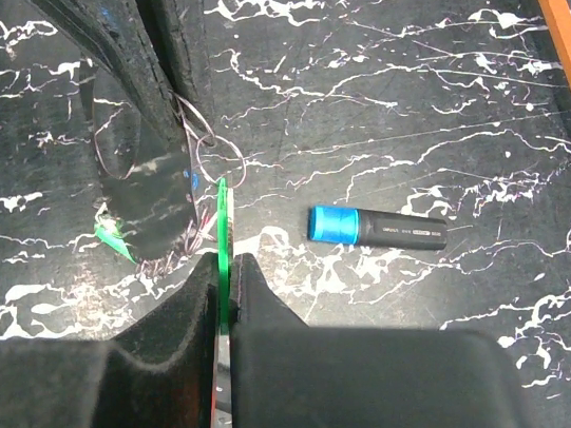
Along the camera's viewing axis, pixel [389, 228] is 34.5 cm out.
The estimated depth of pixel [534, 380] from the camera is 36.6 cm.
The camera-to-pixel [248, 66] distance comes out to 35.7 cm.
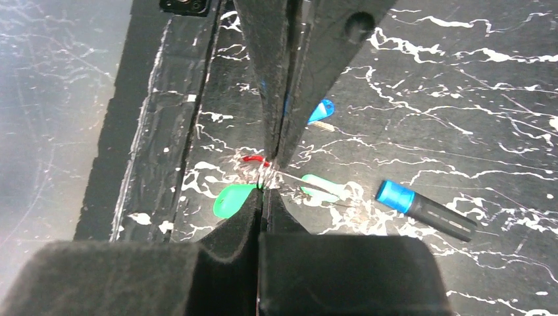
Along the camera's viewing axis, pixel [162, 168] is 35.9 cm out.
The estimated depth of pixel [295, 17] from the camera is 8.8 cm.
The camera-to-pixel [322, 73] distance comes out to 9.4 cm.
